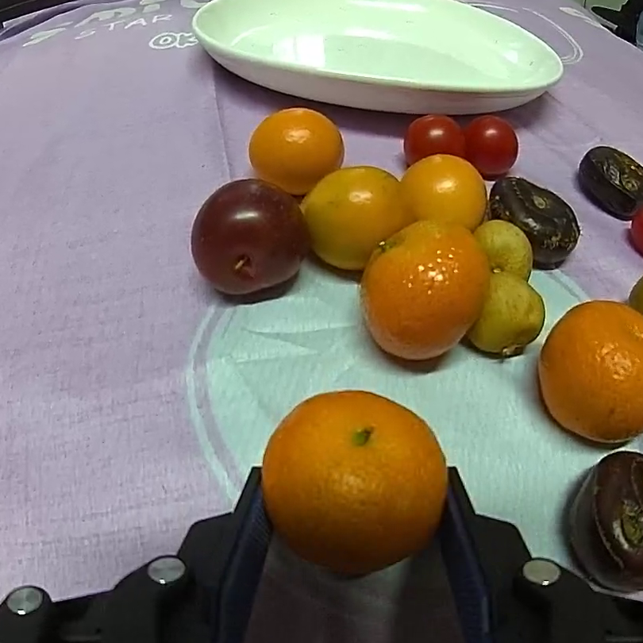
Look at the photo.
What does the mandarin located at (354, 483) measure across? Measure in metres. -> 0.042 metres
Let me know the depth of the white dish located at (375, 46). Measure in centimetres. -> 30.6 centimetres
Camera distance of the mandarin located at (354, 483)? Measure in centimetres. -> 9.6 centimetres
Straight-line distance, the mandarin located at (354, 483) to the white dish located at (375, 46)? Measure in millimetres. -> 328 millimetres
